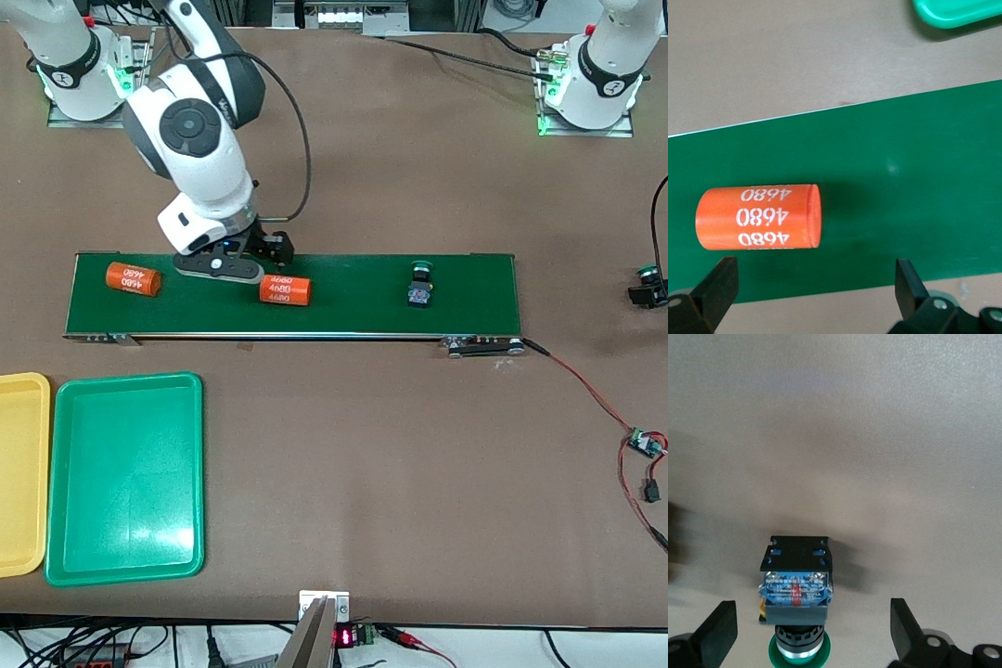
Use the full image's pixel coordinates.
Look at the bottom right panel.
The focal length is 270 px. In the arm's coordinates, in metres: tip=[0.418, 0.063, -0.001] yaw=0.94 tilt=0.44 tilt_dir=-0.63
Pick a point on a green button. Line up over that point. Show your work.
Green button: pixel (795, 601)
Going straight down, the gripper lands at: (814, 605)
Error right in the image ≈ -0.007 m
Error up in the image ≈ 0.025 m
Image right, in the arm's axes = (cos(yaw), sin(yaw)) = (cos(0.94), sin(0.94)) = (0.590, 0.808)
Image up, in the arm's axes = (-sin(yaw), cos(yaw)) = (-0.808, 0.590)
Move = error right × image right + error up × image up = -0.007 × (0.590, 0.808) + 0.025 × (-0.808, 0.590) = (-0.024, 0.009) m
New position = tip + move = (0.418, 0.063) + (-0.024, 0.009) = (0.394, 0.072) m
Length of the move = √((-0.024)² + 0.009²) = 0.026 m
Already lined up (within 0.02 m)? 0.026 ≥ 0.02, so no
